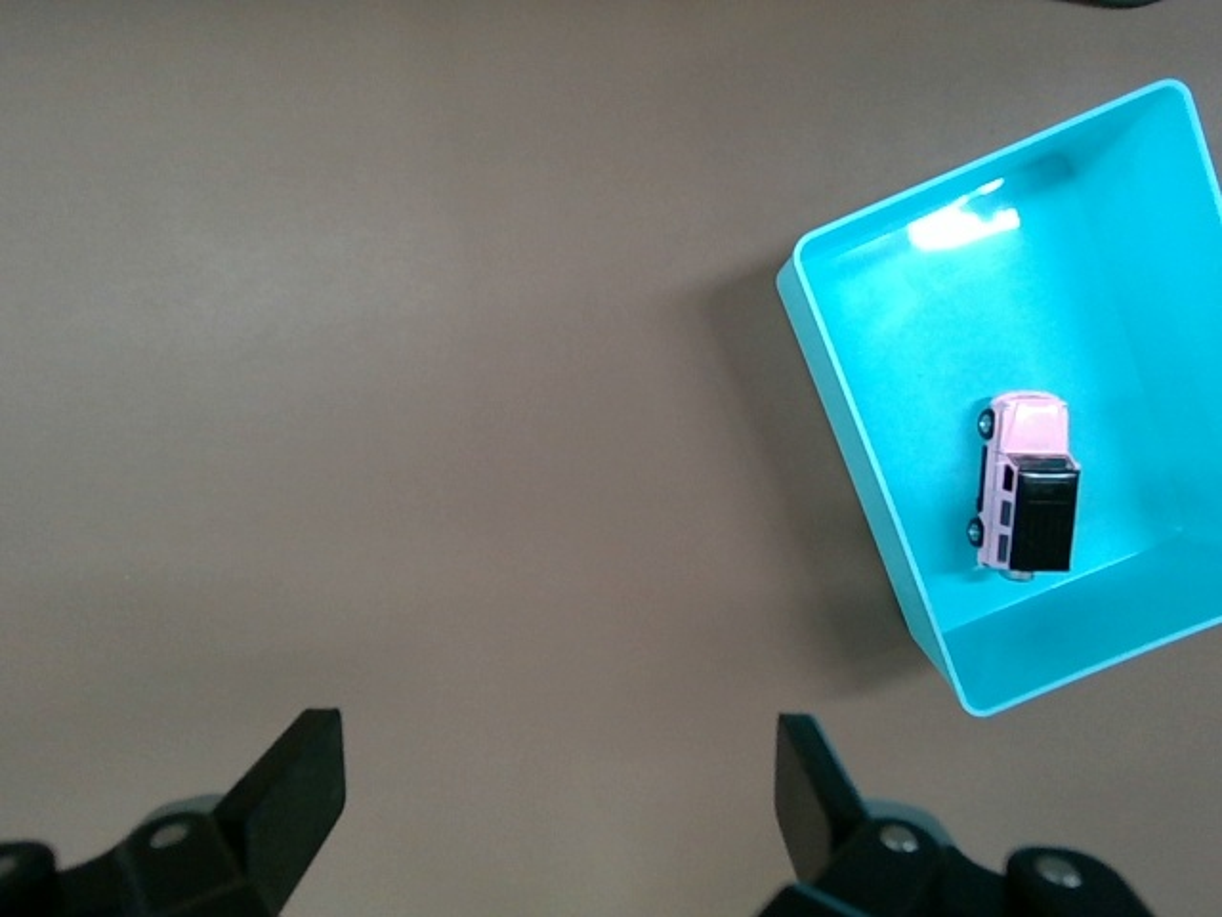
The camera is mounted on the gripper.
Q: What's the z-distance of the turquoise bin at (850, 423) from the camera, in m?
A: 0.464 meters or so.
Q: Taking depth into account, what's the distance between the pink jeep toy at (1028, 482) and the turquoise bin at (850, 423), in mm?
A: approx 135 millimeters
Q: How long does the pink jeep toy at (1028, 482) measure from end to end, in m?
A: It comes to about 0.129 meters.
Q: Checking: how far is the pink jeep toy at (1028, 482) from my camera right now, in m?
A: Close to 0.489 meters.
